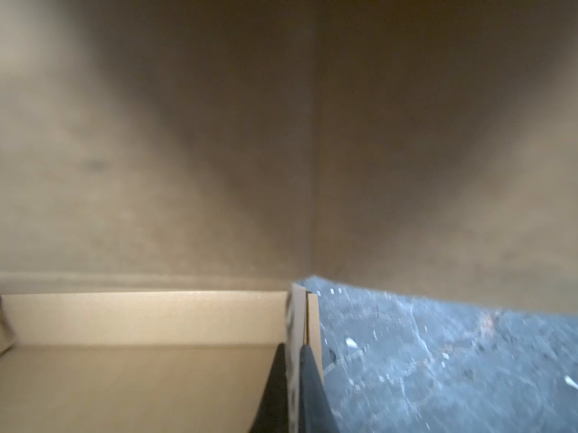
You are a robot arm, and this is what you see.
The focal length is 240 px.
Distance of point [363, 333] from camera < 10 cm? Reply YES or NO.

NO.

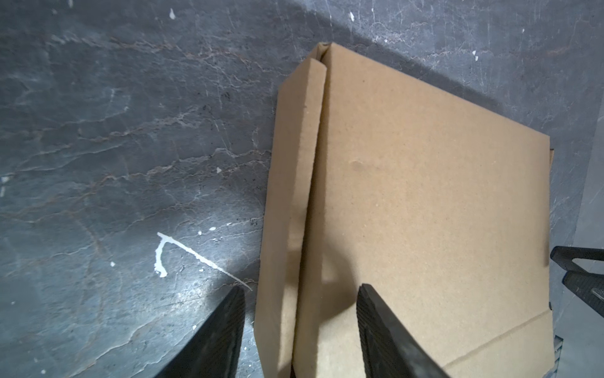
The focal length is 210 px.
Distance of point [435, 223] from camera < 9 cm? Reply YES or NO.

NO.

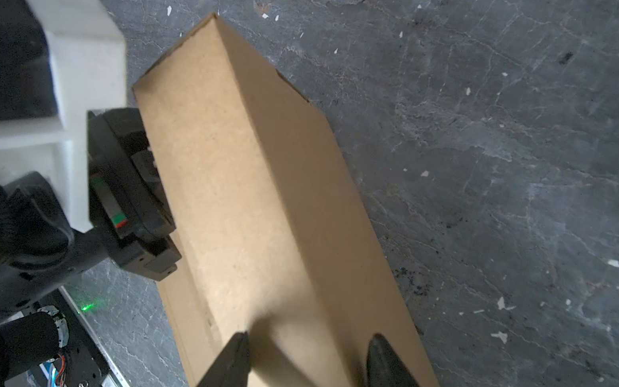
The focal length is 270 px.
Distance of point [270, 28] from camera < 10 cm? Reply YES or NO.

NO.

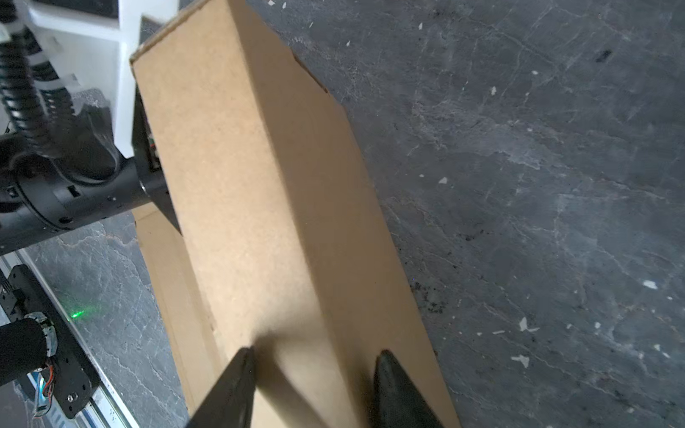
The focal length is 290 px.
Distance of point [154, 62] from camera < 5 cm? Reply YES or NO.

NO.

